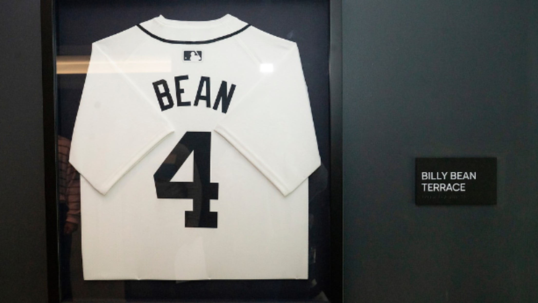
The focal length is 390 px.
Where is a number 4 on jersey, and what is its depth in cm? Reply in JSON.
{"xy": [198, 179], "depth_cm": 83.3}
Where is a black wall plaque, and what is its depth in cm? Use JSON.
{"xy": [456, 180], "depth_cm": 84.2}
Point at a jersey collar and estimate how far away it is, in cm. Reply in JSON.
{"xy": [192, 29], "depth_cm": 84.1}
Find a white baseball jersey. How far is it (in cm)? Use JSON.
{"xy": [195, 155], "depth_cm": 83.3}
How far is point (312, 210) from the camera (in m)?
0.835
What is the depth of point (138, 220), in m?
0.835
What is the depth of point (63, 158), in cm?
84.7
